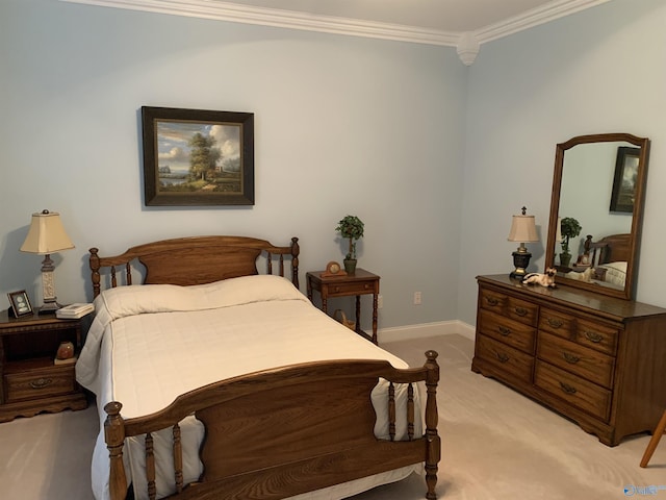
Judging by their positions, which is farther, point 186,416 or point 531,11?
point 531,11

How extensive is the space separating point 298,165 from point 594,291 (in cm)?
229

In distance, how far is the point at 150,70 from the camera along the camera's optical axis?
11.5ft

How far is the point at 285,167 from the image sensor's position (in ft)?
13.0

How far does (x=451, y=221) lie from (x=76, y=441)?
3347 millimetres

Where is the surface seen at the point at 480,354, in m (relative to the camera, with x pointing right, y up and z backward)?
(1.10, -0.78, -3.76)

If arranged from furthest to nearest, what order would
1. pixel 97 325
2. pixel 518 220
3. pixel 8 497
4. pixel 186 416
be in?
pixel 518 220 → pixel 97 325 → pixel 8 497 → pixel 186 416

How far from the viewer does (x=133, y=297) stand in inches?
127

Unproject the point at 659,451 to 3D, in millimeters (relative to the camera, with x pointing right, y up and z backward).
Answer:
(1739, -1073, -2697)

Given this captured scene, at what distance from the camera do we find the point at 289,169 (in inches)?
156

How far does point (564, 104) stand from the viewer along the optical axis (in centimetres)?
356

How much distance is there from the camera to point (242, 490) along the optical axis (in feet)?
6.31

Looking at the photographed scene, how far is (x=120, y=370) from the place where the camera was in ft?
7.48

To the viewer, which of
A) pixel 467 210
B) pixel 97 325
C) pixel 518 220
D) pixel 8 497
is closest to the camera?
pixel 8 497

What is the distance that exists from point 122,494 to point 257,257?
2.34m

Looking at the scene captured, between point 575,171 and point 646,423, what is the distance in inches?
64.3

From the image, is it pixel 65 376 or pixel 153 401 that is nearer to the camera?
pixel 153 401

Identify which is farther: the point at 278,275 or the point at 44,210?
the point at 278,275

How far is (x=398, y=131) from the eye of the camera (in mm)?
4293

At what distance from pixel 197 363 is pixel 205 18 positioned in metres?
2.50

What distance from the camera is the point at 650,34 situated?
2.97m

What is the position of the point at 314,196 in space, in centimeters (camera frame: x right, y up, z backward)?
(-15, 43, -408)

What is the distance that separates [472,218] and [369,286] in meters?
1.25
